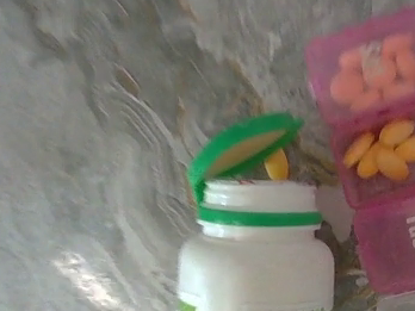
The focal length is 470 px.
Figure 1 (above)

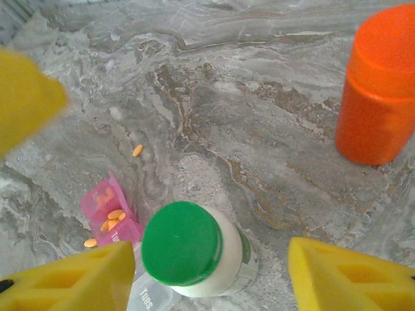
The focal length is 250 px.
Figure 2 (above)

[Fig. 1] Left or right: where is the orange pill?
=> Right
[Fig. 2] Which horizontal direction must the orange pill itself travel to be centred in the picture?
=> Right
